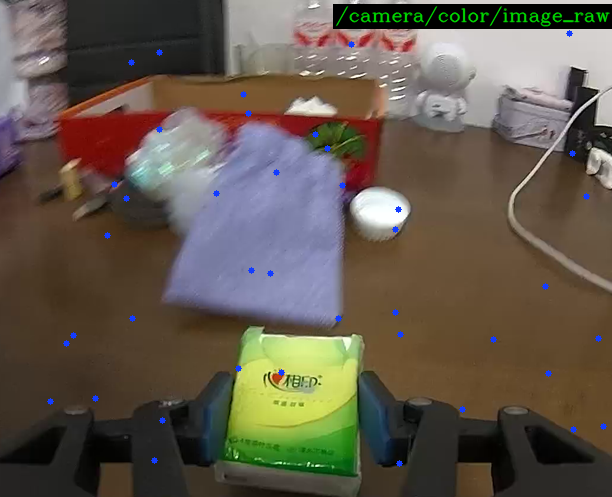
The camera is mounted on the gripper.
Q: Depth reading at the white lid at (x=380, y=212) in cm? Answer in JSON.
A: {"value_cm": 31.7}
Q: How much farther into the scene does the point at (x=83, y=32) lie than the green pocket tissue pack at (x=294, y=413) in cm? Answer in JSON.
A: {"value_cm": 45.4}
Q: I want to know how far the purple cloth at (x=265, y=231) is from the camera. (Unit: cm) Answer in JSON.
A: {"value_cm": 27.4}
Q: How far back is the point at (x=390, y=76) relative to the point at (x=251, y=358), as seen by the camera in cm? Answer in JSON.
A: {"value_cm": 48.1}
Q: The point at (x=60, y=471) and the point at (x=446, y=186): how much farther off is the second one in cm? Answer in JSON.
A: {"value_cm": 36.2}
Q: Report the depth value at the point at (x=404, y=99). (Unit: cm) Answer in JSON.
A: {"value_cm": 63.9}
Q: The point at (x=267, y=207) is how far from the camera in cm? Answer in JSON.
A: {"value_cm": 28.2}
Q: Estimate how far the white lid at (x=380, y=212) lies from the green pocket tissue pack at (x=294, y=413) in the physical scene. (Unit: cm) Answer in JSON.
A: {"value_cm": 21.9}
